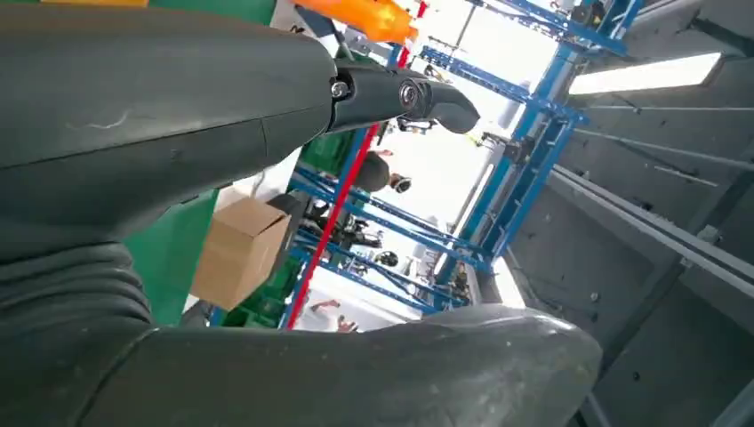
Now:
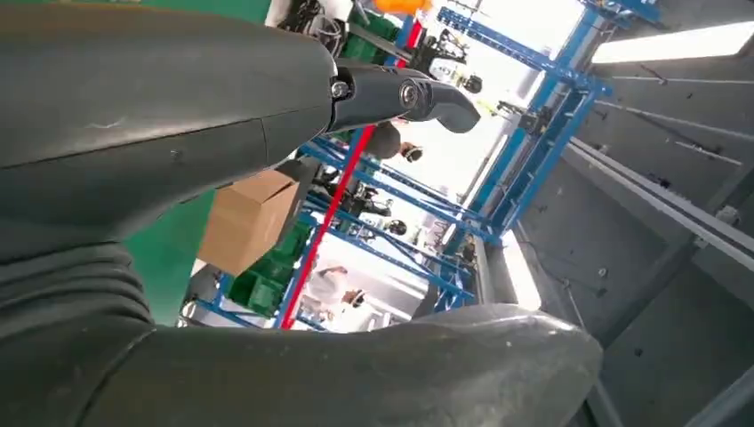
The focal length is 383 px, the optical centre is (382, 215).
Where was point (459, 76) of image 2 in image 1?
hidden
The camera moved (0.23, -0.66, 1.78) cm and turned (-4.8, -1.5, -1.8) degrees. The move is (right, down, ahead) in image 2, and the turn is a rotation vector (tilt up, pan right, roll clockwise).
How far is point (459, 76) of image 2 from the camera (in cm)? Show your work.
In image 1: hidden, so can't triangulate
Estimated depth ~ 428.2 cm
